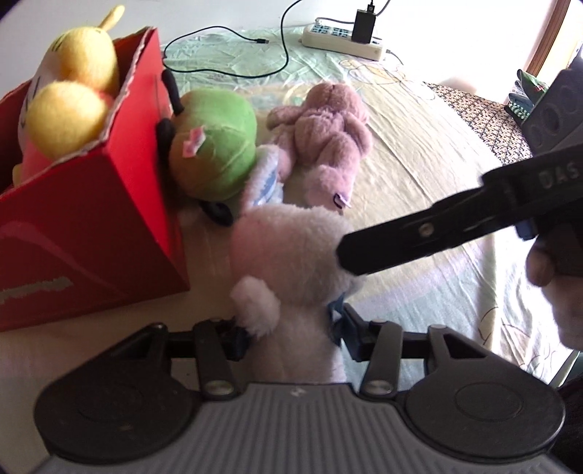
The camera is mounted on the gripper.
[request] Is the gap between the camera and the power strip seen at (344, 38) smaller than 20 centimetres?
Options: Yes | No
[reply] No
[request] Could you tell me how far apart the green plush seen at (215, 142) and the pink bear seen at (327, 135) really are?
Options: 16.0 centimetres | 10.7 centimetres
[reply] 10.7 centimetres
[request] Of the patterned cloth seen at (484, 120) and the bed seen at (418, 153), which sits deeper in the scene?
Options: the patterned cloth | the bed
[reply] the patterned cloth
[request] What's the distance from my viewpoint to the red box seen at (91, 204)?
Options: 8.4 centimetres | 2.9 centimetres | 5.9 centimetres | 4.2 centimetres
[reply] 8.4 centimetres
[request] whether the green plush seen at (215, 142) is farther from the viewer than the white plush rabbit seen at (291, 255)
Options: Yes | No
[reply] Yes
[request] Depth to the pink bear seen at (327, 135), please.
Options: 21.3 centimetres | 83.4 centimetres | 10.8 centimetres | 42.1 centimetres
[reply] 21.3 centimetres
